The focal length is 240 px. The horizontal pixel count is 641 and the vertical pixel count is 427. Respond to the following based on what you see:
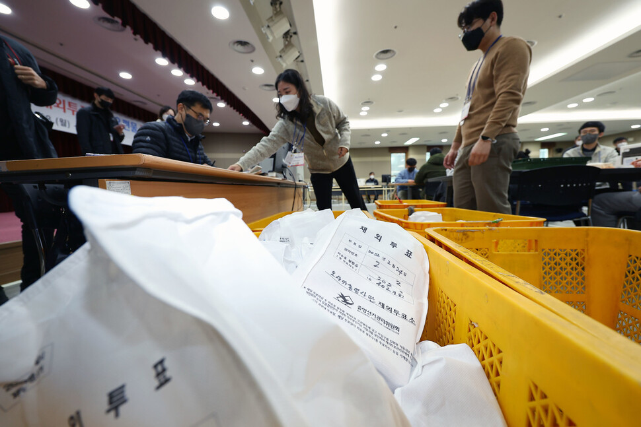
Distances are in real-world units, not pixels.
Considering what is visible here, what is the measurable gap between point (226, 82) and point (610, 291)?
4472 millimetres

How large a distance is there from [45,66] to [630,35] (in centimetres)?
786

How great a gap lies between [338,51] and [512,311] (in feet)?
13.1

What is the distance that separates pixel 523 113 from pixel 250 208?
7422 millimetres

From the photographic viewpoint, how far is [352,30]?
2951 millimetres

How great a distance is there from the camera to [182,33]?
258cm

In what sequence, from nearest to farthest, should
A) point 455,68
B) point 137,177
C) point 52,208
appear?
point 137,177 → point 52,208 → point 455,68

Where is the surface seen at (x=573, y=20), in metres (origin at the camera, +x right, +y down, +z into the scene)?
(3.06, -2.33, 2.90)

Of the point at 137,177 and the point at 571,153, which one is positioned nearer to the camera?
the point at 137,177

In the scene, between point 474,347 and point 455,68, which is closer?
point 474,347

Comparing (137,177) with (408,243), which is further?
(137,177)

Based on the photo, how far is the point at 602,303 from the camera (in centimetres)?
45

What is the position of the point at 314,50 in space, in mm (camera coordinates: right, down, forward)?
(-79, -2052, 3016)

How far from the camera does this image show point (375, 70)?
3.92 m

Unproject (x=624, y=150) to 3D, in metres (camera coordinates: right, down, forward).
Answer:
(2.61, -0.54, 2.06)

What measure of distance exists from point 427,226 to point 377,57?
149 inches

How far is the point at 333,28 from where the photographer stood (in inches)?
116

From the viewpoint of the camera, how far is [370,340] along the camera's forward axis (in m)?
0.26

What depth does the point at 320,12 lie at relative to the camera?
2.73 meters

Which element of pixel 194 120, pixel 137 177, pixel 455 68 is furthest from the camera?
pixel 455 68

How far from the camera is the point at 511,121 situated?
1013mm

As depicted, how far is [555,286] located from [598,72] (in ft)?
18.8

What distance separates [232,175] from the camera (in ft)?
3.37
